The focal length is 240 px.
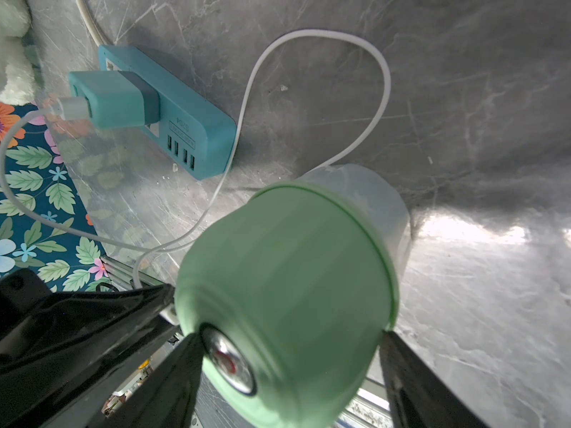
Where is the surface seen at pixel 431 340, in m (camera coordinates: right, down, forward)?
(0.095, 0.077, 0.158)

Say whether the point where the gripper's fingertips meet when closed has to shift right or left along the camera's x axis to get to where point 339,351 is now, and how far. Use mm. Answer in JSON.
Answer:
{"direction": "right", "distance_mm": 17}

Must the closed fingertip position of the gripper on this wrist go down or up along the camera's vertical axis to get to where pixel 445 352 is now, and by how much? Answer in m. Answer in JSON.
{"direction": "down", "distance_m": 0.035}

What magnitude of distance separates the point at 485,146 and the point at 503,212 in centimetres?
3.0

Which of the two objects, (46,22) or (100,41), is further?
(46,22)

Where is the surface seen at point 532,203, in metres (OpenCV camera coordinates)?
(0.107, -0.004, 0.104)

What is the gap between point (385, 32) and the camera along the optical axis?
11.0 centimetres

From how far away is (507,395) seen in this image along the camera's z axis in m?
0.143

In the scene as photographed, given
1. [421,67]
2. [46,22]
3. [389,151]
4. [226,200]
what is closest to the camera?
[421,67]

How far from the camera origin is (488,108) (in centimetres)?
10.0

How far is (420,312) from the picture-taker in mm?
155

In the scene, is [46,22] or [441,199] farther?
[46,22]

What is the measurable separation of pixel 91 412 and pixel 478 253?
220 millimetres

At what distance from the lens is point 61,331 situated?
0.142 m

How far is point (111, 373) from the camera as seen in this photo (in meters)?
0.141

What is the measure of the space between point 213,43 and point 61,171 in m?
0.662

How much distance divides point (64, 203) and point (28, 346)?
0.645m

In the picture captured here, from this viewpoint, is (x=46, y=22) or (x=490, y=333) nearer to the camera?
(x=490, y=333)

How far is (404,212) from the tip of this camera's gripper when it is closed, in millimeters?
89

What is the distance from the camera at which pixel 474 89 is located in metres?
0.100

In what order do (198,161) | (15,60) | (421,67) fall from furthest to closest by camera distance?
(15,60) > (198,161) > (421,67)

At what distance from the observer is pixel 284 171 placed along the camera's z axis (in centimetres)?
17.5

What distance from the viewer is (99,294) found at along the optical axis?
0.532ft

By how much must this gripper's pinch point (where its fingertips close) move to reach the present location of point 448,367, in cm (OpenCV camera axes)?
(10.5, 4.5, 6.3)

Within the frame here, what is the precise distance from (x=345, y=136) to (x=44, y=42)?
18.08 inches

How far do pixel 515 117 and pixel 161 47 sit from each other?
0.800 ft

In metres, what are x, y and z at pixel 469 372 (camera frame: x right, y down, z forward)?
(0.115, 0.092, 0.151)
